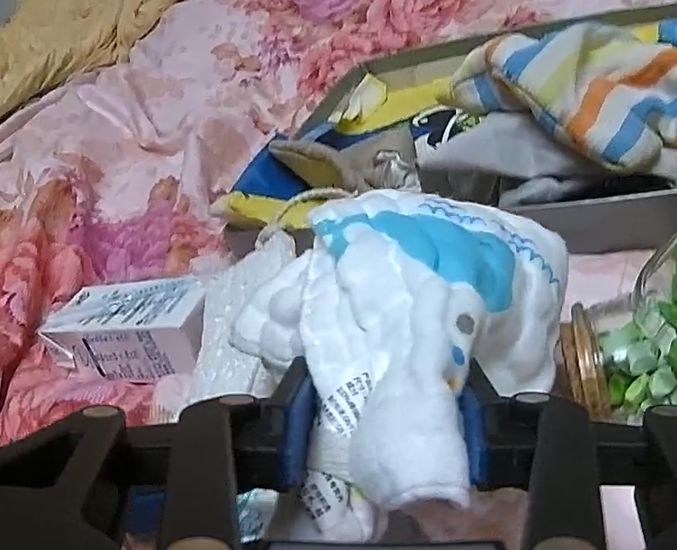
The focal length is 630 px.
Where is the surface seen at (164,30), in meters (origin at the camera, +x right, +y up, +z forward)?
(-0.237, 0.321, 0.769)

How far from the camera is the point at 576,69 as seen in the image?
0.27 metres

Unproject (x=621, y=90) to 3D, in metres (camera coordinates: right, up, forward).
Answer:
(0.138, 0.089, 0.274)

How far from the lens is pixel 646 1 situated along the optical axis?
1.567ft

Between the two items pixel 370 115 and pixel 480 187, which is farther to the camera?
pixel 370 115

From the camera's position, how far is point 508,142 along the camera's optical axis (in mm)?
297

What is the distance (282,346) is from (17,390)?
250 mm

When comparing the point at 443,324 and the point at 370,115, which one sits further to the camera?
the point at 370,115

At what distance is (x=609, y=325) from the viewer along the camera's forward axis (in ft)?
0.65

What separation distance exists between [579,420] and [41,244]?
416mm

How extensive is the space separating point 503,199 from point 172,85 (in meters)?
0.50

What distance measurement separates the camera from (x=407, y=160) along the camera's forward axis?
33.6 centimetres

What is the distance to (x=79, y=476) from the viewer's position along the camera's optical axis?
7.3 cm

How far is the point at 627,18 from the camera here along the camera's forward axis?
1.377 feet

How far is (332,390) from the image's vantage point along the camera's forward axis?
0.396ft

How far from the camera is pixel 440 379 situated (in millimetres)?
115

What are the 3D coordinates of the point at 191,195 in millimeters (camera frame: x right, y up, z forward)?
(-111, 59, 461)

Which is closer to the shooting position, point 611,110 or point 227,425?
point 227,425

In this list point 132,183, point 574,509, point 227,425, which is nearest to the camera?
point 574,509

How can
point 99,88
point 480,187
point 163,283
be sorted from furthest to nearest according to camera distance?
point 99,88 → point 163,283 → point 480,187

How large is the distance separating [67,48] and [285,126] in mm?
431

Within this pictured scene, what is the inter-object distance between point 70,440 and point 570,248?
248 millimetres

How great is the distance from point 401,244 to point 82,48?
81.9 cm
